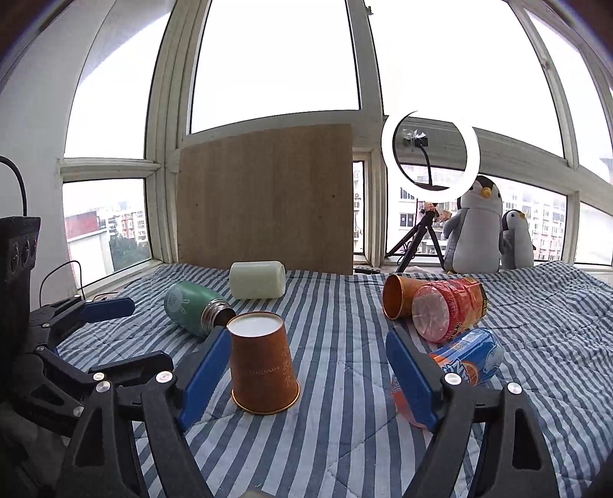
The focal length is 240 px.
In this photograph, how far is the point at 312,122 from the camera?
58.1 centimetres

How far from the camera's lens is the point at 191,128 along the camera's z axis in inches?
26.34

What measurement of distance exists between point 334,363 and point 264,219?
0.454 m

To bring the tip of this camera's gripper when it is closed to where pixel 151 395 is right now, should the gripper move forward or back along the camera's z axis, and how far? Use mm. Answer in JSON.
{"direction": "back", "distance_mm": 72}

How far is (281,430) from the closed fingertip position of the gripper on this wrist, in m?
0.121

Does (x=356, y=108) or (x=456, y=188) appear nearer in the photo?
(x=456, y=188)

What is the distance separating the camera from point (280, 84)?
1.910ft

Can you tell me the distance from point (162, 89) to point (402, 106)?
2.748ft

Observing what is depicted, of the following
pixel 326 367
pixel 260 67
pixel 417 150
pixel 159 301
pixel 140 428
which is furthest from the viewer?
pixel 260 67

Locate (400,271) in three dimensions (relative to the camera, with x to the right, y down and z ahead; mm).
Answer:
(229, 13, 552)

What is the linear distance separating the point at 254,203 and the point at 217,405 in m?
0.528

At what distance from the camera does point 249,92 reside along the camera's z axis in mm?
604

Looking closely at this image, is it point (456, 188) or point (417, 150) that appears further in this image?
point (417, 150)

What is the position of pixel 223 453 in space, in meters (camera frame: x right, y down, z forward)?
(-0.070, 0.158, 0.142)

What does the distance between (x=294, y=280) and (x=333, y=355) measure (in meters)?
0.277

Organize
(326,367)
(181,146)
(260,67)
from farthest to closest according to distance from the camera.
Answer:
(181,146)
(260,67)
(326,367)

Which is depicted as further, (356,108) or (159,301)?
(356,108)

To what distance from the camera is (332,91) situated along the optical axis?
566 mm

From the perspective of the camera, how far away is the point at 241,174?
61.5 centimetres

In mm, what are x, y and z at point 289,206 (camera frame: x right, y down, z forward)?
(-47, -155, 604)

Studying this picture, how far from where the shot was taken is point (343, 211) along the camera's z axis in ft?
1.902

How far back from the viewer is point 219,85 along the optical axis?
606 mm

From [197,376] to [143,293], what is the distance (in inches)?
21.06

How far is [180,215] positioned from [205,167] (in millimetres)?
174

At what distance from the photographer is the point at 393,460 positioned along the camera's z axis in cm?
13.1

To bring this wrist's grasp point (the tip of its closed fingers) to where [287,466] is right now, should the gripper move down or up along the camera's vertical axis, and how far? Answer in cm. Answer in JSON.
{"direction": "down", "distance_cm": 12.1}

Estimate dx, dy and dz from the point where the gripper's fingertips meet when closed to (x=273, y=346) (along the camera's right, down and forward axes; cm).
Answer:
(-2.9, 3.1, 6.1)
